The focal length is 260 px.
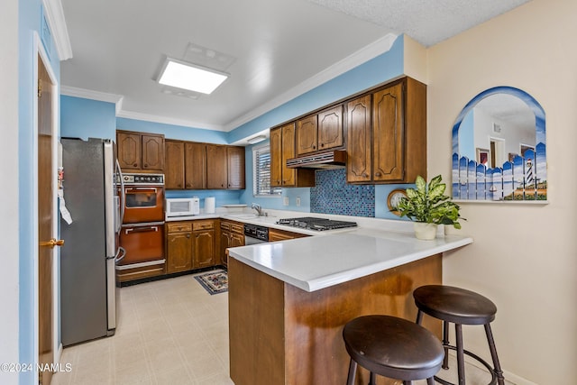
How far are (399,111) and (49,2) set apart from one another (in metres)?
2.54

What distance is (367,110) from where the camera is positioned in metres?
2.42

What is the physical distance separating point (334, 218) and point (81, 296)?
2571 millimetres

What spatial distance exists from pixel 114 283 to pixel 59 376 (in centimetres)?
75

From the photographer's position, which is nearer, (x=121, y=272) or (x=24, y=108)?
(x=24, y=108)

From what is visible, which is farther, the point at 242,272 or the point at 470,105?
the point at 470,105

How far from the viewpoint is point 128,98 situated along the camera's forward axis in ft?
11.7

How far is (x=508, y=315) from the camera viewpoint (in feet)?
6.07

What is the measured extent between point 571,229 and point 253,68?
280 cm

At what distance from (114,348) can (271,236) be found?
177 centimetres

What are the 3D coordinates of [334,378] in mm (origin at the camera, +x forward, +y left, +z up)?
(1435, -247, -1007)

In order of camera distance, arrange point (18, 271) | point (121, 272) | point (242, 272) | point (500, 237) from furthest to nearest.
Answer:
1. point (121, 272)
2. point (500, 237)
3. point (242, 272)
4. point (18, 271)

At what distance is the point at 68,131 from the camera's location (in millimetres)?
3230

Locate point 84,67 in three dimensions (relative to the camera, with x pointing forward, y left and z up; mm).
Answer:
(2654, 2049, 1258)

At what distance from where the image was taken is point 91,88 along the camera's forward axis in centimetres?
319

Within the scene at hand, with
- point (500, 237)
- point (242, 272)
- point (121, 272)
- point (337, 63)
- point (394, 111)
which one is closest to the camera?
point (242, 272)

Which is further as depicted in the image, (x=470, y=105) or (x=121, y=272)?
(x=121, y=272)

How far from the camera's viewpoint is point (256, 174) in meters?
4.85

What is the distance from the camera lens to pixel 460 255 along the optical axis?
2.10m

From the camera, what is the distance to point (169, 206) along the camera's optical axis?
412 centimetres

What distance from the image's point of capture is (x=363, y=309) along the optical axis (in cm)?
156

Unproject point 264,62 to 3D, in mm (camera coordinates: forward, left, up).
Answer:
(2613, 236, 1283)

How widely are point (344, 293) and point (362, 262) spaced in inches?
8.9
